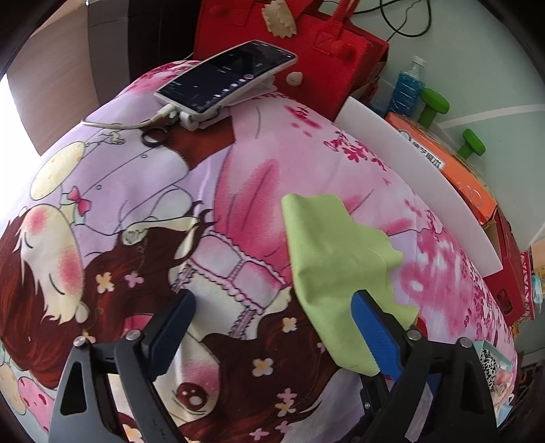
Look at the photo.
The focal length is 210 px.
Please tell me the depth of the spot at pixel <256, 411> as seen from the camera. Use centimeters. 9.2
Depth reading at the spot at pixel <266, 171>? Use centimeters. 16.3
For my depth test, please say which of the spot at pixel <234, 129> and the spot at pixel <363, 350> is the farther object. spot at pixel <234, 129>
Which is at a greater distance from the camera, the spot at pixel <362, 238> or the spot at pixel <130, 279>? spot at pixel <362, 238>
